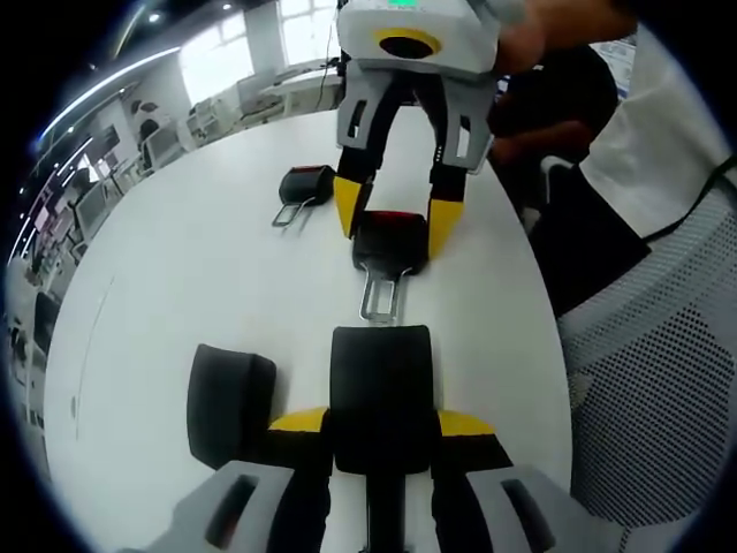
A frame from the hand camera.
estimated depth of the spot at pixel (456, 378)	13 centimeters
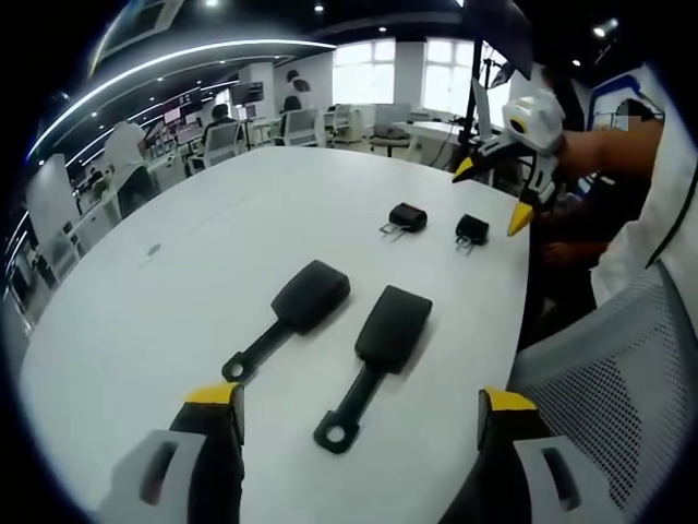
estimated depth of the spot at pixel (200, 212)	39 centimeters
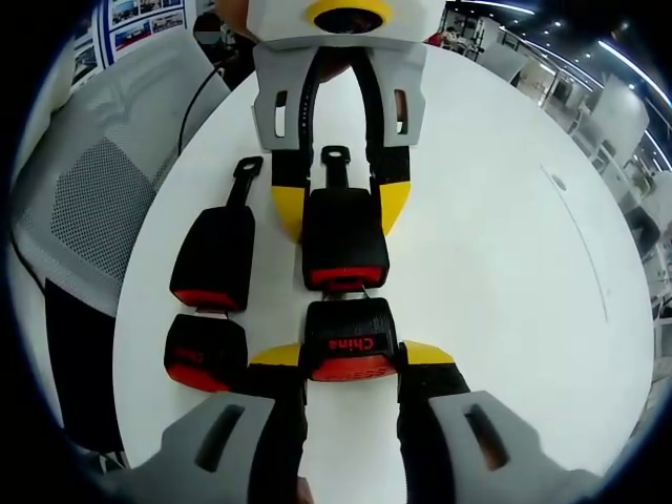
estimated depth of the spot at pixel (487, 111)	30 centimeters
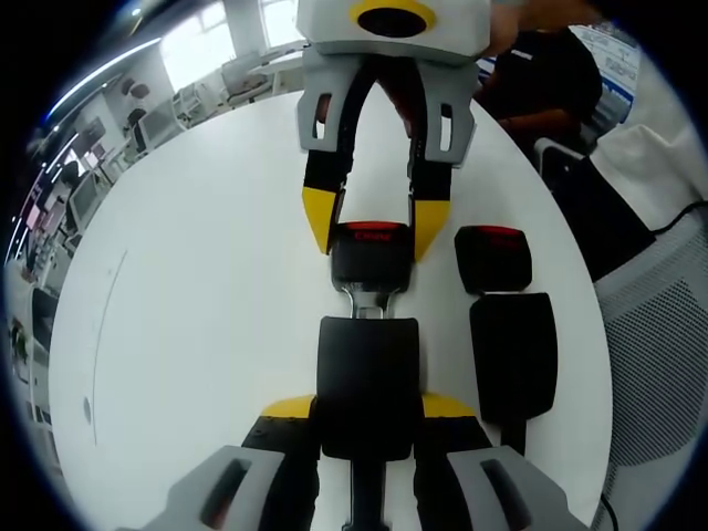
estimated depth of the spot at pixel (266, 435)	7 centimeters
